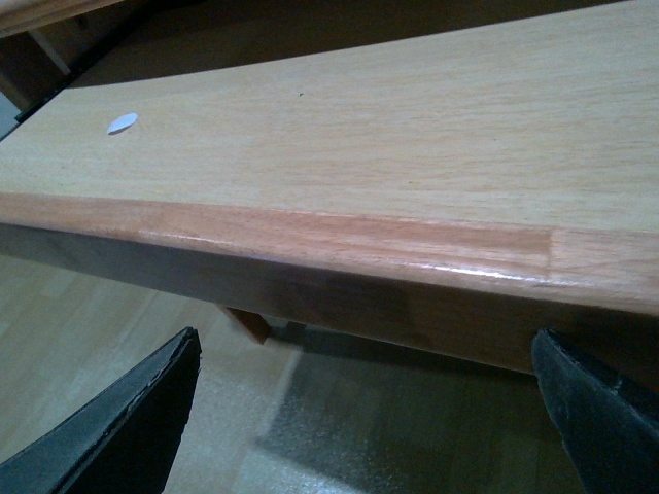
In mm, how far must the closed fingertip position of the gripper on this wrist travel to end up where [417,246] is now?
30

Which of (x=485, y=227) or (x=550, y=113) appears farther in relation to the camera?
(x=550, y=113)

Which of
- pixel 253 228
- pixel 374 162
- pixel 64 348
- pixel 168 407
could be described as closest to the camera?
pixel 168 407

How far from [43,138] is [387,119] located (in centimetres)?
28.3

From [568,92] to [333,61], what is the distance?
5.34 inches

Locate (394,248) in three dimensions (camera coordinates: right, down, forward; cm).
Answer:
(1.7, -0.1, 11.1)

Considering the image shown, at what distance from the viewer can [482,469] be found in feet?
2.263

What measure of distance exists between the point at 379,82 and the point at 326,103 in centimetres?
2.9

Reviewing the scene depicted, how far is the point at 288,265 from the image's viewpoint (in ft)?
0.408

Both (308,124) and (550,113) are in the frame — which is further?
(308,124)

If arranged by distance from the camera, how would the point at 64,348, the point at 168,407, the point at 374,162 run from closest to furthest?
1. the point at 168,407
2. the point at 374,162
3. the point at 64,348

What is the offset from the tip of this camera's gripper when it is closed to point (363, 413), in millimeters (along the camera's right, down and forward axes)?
(58, 291, 695)

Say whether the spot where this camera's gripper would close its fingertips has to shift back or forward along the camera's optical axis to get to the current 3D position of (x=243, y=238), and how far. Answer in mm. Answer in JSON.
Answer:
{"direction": "forward", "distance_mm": 33}

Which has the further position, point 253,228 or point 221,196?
point 221,196

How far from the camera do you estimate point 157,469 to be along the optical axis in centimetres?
8.1

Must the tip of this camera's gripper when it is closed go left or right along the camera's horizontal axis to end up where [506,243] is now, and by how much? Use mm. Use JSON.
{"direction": "right", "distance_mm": 36}

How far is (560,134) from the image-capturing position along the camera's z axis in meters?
0.145

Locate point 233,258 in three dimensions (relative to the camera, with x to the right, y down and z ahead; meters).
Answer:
(-0.032, 0.002, 0.135)

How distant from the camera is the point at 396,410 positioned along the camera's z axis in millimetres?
783

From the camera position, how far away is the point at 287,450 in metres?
0.792

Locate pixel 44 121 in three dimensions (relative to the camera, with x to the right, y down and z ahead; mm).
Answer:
(-239, -109, 341)

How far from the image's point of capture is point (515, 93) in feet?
0.551

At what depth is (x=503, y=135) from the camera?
6.08 inches

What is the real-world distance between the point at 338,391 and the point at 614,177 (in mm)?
775

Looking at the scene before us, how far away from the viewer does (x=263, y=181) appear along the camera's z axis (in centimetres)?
18.8

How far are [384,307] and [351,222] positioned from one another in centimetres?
2.7
